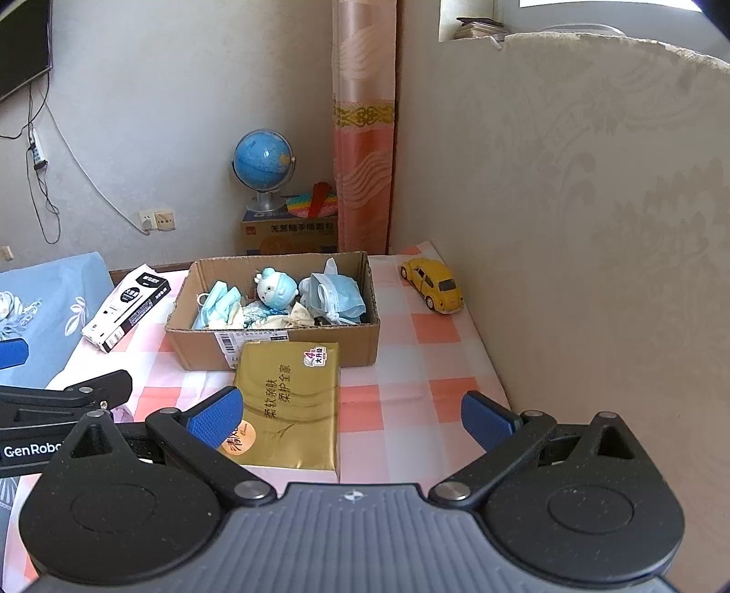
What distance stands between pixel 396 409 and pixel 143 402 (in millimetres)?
287

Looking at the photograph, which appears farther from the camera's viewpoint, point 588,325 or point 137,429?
point 588,325

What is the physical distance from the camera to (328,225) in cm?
109.3

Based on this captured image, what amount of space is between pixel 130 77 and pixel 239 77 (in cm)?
45.0

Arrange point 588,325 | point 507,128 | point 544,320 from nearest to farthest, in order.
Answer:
point 588,325
point 544,320
point 507,128

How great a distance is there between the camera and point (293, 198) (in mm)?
1187

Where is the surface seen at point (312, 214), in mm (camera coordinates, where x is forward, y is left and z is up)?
(1078, 134, 320)

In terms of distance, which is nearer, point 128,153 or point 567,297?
point 567,297

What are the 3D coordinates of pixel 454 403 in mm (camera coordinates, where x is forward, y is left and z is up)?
(339, -106, -95)

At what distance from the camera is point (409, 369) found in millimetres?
374

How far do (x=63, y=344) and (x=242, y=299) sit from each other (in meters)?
0.628

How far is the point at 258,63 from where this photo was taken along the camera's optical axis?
917mm

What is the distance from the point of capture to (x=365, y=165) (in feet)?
2.695

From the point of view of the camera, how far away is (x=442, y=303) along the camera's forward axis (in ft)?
1.436

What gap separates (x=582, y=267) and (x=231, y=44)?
1250 millimetres

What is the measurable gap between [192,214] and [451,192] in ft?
3.762

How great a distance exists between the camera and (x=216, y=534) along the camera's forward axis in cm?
4.3

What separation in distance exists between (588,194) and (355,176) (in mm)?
703

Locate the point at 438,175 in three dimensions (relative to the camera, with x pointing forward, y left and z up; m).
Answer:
(0.535, -0.145, 0.233)

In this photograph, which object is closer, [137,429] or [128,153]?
[137,429]

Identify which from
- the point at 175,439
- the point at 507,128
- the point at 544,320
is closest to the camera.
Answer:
the point at 175,439

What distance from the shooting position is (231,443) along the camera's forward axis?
0.240 meters

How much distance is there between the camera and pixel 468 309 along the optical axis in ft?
1.488
